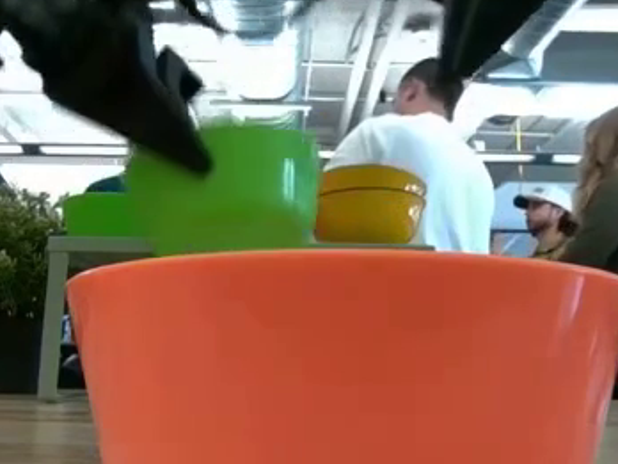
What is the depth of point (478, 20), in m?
0.31
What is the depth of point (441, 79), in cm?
34.3
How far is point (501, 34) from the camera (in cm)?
31.3
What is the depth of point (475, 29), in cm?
31.1
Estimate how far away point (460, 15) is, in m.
0.34
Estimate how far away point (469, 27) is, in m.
0.31
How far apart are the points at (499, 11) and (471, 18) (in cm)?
1.4
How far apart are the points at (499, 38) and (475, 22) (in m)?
0.02
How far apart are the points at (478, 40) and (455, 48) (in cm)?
3.0
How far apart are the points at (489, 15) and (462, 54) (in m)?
0.02
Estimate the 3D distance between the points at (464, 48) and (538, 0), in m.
0.04
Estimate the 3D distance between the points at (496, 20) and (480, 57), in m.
0.02
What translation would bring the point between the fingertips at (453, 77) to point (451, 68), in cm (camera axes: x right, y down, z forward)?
0.2, -0.9, 0.9
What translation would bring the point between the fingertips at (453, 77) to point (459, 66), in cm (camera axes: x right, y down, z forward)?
-0.2, 0.0, -1.5
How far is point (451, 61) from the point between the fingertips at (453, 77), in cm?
1.5
